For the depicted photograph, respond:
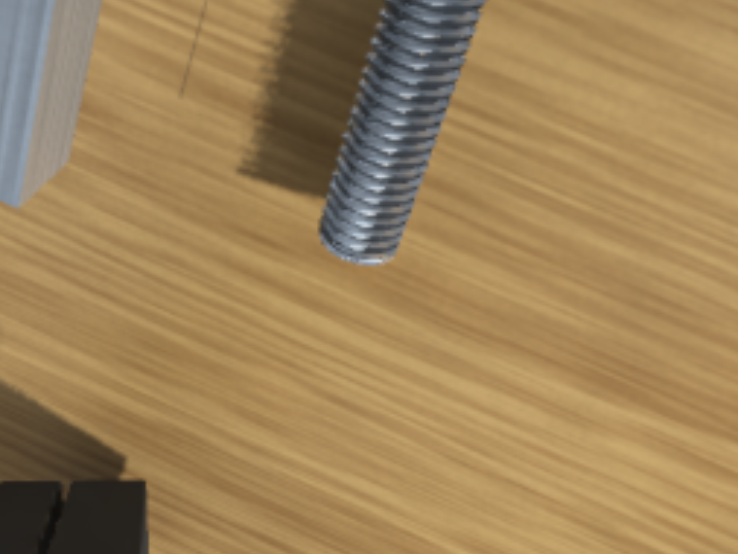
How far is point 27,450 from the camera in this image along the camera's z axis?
0.123 metres

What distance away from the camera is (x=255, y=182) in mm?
93

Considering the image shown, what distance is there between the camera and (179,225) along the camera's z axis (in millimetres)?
97

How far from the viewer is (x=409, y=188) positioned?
80 millimetres

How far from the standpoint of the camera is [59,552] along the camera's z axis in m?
0.099

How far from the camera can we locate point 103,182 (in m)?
0.096
